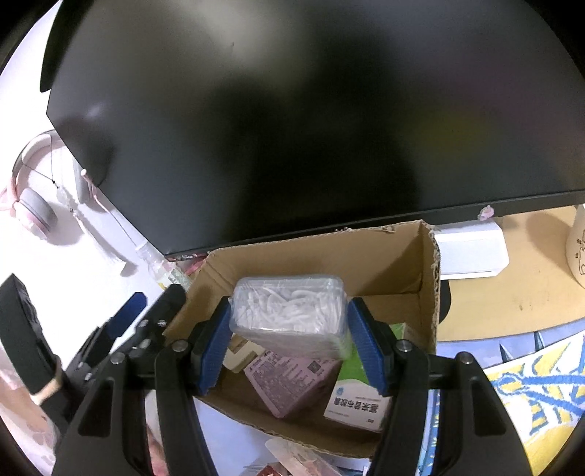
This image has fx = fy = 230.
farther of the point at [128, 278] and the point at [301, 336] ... the point at [128, 278]
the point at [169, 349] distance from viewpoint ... 6.7 centimetres
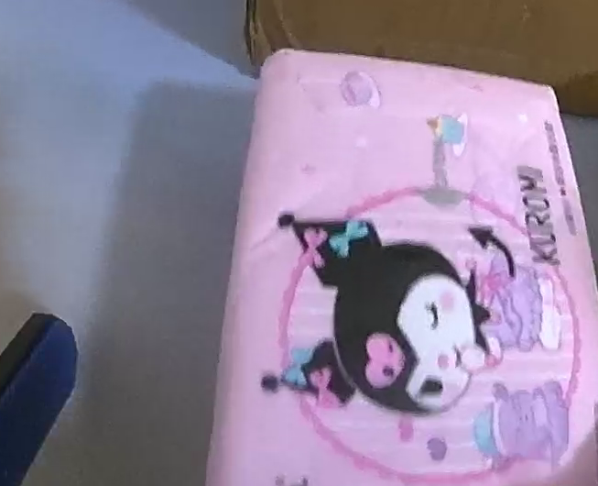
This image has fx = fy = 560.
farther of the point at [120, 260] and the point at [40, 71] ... the point at [40, 71]
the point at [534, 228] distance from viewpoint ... 9.4 centimetres
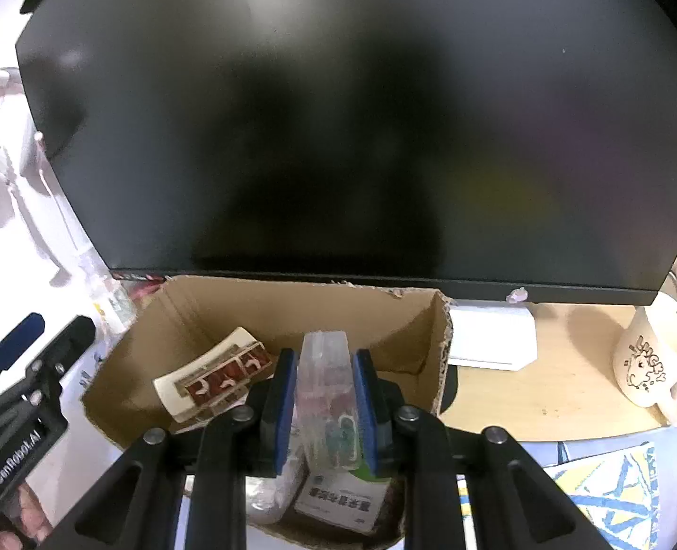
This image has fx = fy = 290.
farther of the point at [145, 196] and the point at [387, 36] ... the point at [145, 196]
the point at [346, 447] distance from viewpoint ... 10.4 centimetres
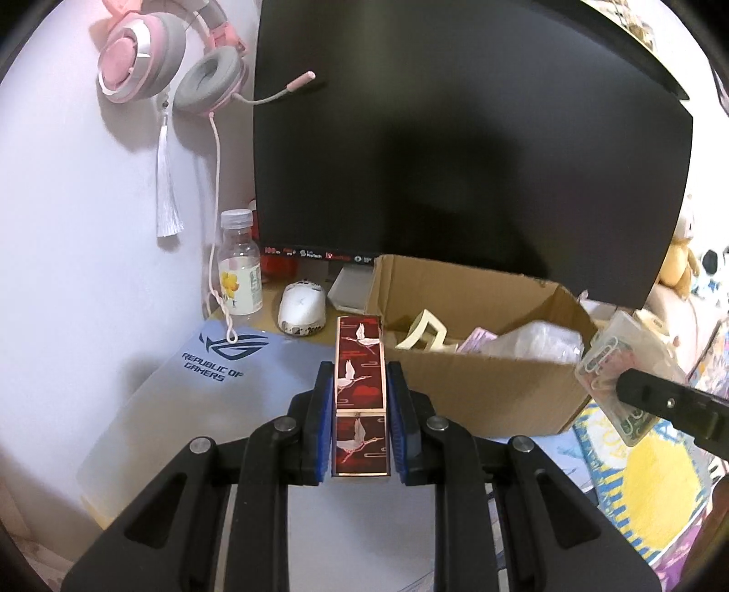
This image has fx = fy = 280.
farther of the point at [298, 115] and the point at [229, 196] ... the point at [229, 196]
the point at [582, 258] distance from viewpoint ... 27.6 centimetres
